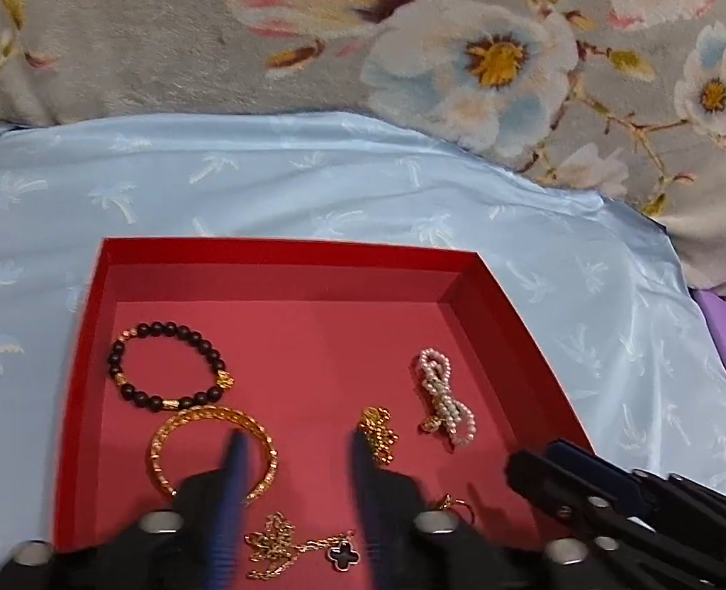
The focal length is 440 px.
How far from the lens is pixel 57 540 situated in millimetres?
98

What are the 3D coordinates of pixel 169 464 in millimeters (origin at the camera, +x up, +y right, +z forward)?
(-78, -88, 176)

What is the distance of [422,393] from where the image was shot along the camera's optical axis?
0.837ft

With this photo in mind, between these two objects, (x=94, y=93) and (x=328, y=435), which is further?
(x=94, y=93)

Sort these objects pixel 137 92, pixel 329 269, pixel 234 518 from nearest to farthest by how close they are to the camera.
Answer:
pixel 234 518
pixel 329 269
pixel 137 92

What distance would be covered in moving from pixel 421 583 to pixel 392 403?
0.588ft

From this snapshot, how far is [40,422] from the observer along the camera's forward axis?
0.17m

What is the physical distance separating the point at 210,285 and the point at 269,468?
0.12 meters

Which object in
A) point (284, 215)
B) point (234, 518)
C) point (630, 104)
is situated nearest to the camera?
point (234, 518)

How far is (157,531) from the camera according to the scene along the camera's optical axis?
0.215 feet

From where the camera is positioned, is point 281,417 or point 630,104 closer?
point 281,417

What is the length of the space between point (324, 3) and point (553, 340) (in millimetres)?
342

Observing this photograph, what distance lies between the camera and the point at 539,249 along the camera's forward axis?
394 mm

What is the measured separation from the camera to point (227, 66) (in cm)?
36.2

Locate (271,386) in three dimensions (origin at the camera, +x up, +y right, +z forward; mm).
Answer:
(-49, -49, 228)

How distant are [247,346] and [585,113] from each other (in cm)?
44.6

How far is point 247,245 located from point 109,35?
0.28 meters

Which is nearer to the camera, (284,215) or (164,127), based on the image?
(284,215)

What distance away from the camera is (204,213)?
30.9 centimetres

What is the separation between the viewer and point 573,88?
401 mm

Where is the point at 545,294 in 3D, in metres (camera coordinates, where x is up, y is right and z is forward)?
(0.002, 0.159, 0.357)

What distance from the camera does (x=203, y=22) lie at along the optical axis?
321 millimetres

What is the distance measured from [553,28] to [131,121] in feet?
1.39
